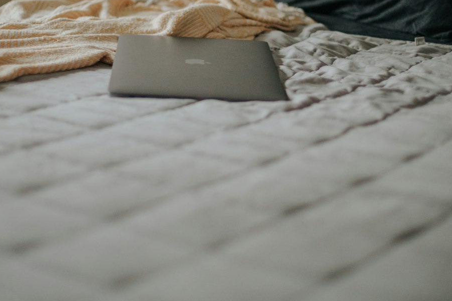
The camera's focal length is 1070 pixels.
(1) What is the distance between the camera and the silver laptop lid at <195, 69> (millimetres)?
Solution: It's roughly 1958 millimetres from the lens.
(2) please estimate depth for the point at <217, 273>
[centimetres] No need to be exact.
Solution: It's about 142 centimetres away.
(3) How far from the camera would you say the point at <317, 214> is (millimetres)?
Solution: Approximately 1516 millimetres.
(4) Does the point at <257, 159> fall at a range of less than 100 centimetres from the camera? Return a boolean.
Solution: false
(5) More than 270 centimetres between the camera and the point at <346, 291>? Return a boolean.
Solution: false
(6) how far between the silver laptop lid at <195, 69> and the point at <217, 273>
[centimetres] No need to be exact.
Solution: The distance is about 60 centimetres.
